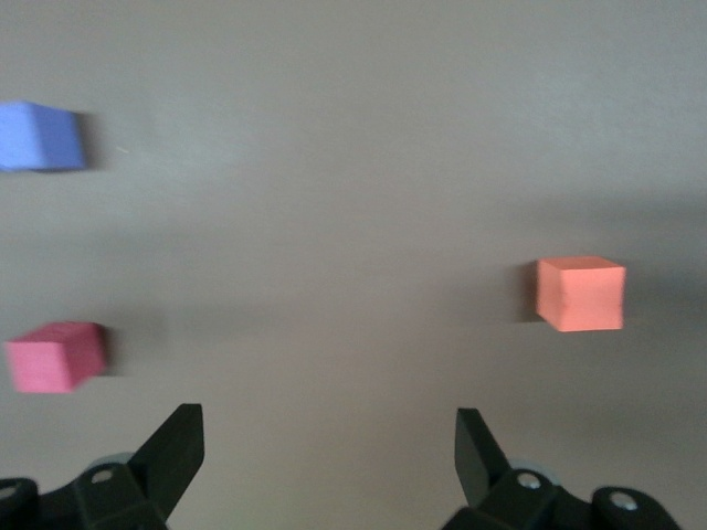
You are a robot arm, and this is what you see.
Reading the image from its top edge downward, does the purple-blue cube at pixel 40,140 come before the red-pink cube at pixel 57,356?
Yes

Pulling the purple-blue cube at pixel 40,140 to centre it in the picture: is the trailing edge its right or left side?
Left

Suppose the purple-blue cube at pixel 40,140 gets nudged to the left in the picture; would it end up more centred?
No

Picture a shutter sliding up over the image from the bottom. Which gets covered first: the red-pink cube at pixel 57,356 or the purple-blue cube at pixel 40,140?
The red-pink cube

